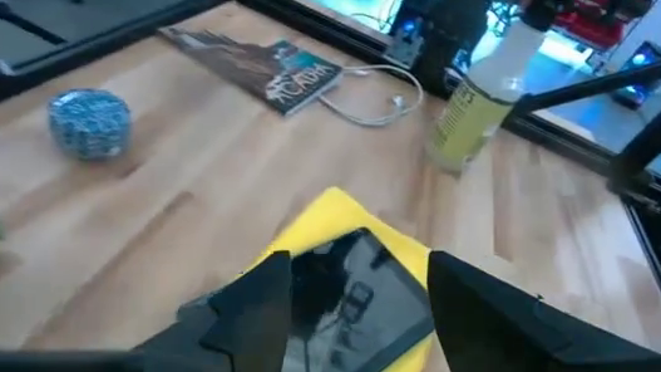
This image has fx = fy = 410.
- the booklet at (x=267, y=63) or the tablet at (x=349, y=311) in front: the tablet
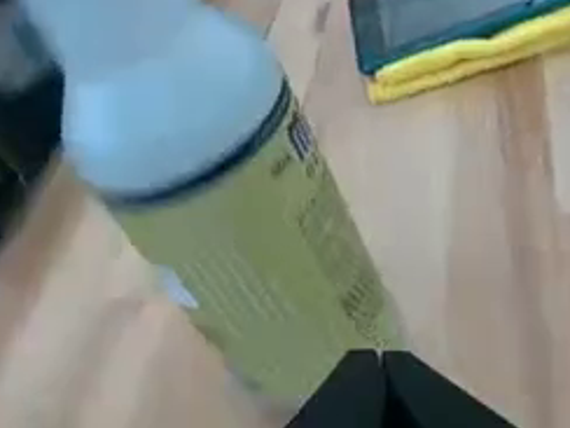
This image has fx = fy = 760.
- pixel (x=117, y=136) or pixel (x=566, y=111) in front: pixel (x=117, y=136)
